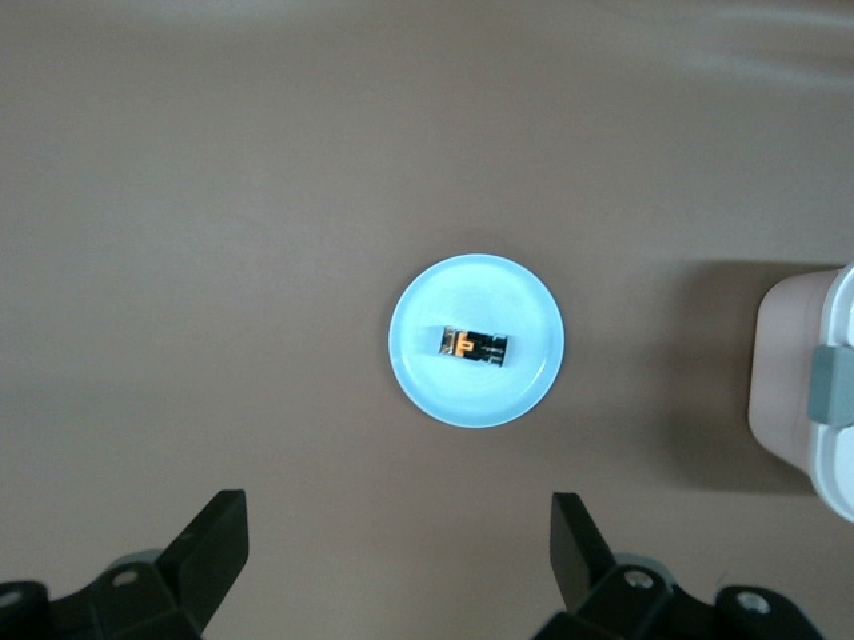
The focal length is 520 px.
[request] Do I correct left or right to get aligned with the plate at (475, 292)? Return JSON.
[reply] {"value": "right"}
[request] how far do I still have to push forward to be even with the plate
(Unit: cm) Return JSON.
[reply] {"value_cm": 40.4}
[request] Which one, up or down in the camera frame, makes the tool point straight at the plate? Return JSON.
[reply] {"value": "up"}
